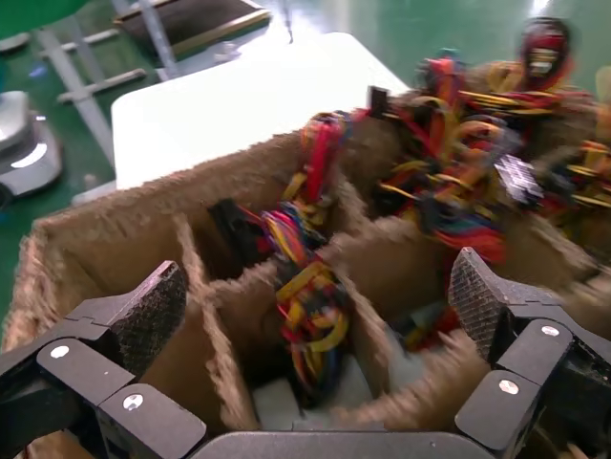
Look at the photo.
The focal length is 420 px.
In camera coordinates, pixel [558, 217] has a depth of 27 cm.
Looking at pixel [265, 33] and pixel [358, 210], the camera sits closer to pixel [358, 210].
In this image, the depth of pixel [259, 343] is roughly 29 cm.
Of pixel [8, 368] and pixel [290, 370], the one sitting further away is pixel [290, 370].
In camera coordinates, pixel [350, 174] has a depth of 35 cm.
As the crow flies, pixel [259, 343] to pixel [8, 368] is 22 cm.
